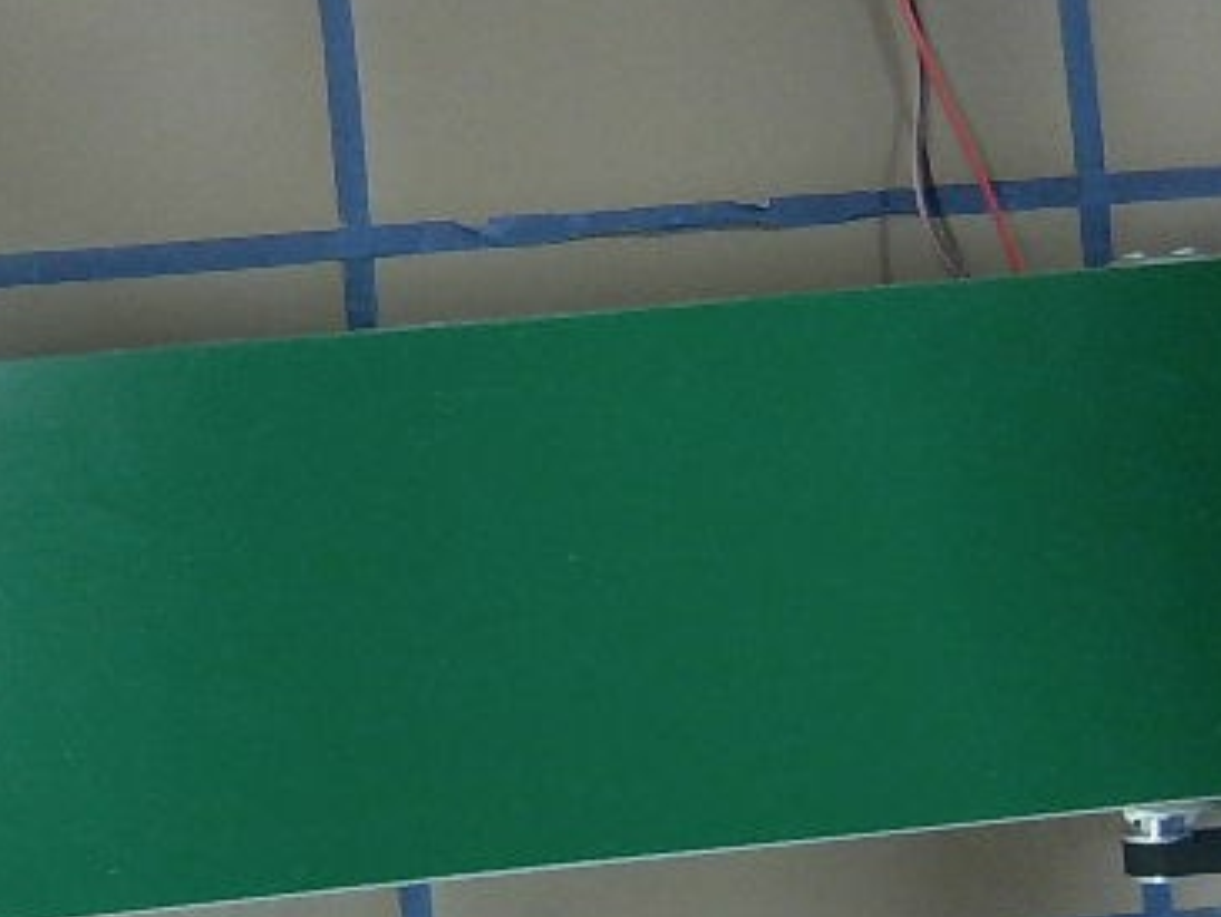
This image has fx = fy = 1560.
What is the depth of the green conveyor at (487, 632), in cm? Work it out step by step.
Real size ≈ 14.5 cm
Opposite edges: (461, 330), (508, 863)
Size in pixels = sqrt((508 - 461)^2 + (863 - 330)^2) = 535 px
Depth = focal length * real size / size in pixels = 1560 * 14.5 / 535 = 42.3 cm
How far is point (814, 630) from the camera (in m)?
0.43
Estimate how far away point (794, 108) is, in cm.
49.5
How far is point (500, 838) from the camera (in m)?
0.42
